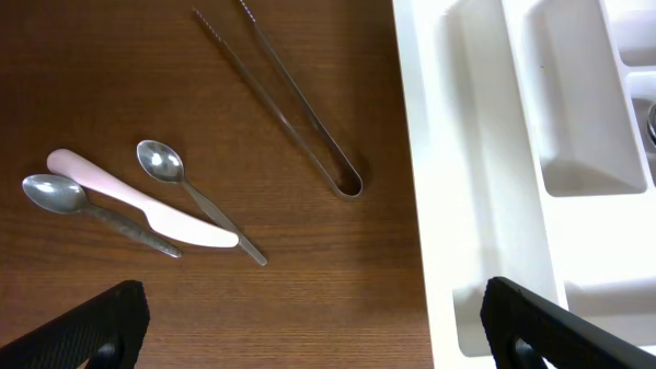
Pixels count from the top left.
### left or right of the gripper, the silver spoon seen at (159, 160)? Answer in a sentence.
In the photo, the silver spoon seen at (159, 160) is found to the left of the gripper.

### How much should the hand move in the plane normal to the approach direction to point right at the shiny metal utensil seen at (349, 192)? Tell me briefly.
It's 2.7 cm right and 7.4 cm down.

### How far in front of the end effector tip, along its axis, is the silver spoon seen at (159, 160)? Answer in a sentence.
The approach depth from the fingertips to the silver spoon seen at (159, 160) is about 18.7 cm.

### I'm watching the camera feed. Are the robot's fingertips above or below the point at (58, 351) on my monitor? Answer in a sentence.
The robot's fingertips appear above the point at (58, 351) in the frame.

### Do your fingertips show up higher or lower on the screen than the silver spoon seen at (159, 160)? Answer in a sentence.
The fingertips are lower in the image.

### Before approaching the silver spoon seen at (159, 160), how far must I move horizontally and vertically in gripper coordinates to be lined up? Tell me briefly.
Shift 12.5 cm left and 4.3 cm down.

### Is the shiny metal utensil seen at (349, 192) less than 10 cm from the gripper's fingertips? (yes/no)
No

